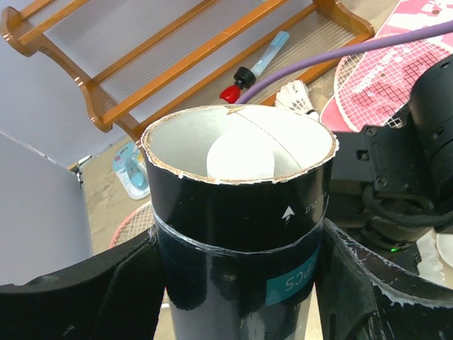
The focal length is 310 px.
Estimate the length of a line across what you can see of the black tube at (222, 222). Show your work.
Physical span ≈ 5.8 cm
Edges: (155, 222), (323, 222)
Apparent span = 323 - 155 = 168 px
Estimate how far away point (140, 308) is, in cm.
10.3
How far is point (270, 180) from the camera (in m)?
0.084
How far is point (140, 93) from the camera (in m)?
0.477
